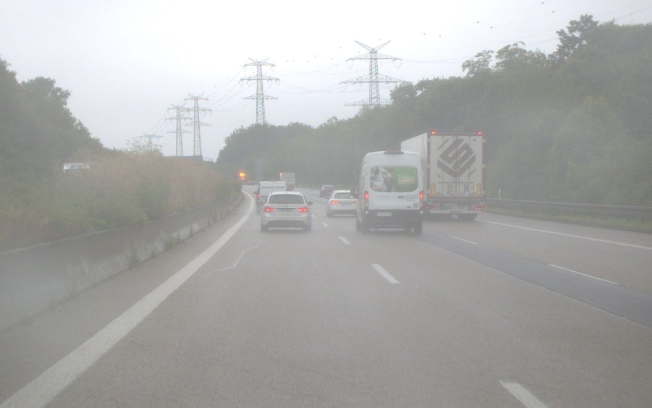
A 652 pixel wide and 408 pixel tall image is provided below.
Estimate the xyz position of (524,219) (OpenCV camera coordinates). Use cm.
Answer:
(872, 67, 6612)

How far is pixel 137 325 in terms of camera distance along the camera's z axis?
1655 cm

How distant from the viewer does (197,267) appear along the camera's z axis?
28.0 meters

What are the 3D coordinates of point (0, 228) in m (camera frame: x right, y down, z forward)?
(-3.80, 0.29, 17.45)

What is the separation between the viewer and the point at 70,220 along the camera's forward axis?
20.7m

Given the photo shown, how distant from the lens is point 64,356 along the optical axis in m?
13.1

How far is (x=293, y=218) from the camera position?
50339 millimetres

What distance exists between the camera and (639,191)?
2719 inches

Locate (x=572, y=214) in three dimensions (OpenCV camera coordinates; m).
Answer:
(10.76, 0.47, 65.62)

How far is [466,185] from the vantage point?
66293 mm

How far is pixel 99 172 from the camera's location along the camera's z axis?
32.2m

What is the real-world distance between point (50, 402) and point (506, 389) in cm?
343

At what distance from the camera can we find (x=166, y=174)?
40.4 metres

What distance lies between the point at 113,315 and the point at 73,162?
14.4 m
